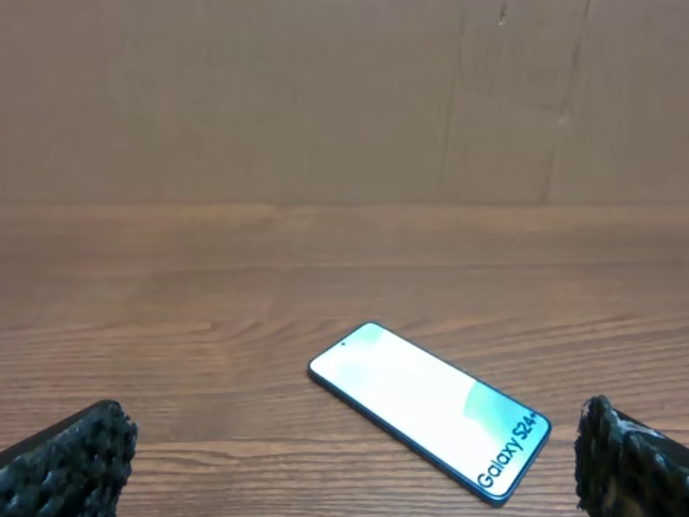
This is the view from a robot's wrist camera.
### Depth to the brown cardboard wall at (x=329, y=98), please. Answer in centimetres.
About 56.6 cm.

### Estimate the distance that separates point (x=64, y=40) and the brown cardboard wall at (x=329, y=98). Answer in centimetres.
Estimated: 29.7 cm.

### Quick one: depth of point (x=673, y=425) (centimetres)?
Somewhere near 30.6 cm.

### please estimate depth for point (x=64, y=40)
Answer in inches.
Roughly 20.8 in.

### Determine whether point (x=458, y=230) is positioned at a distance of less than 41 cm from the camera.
No

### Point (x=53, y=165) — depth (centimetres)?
59.4 cm.

